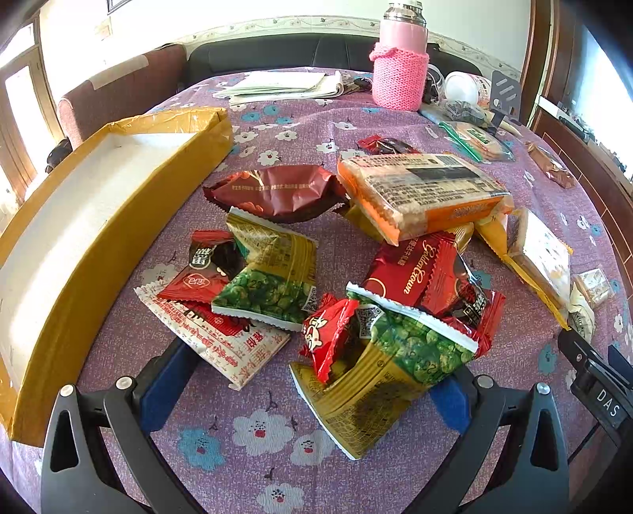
Give the depth of point [338, 78] relative to the camera. Report lengths in millimeters. Leave out the unit. 317
Estimate the camera's range to point [451, 348]. Report lengths in millimeters. Leave out the unit. 67
Find which of point [248, 358] and point [430, 101] lies farther from the camera. point [430, 101]
How far are point [188, 284] and point [248, 358] from each other (millimeters)? Leave out the unit. 46
Tell me the distance from the camera to point [442, 188]. Report lengths in millimeters. Leave out the unit. 109
Camera-to-point [188, 284] range (millimeters)? Leave out the unit. 109
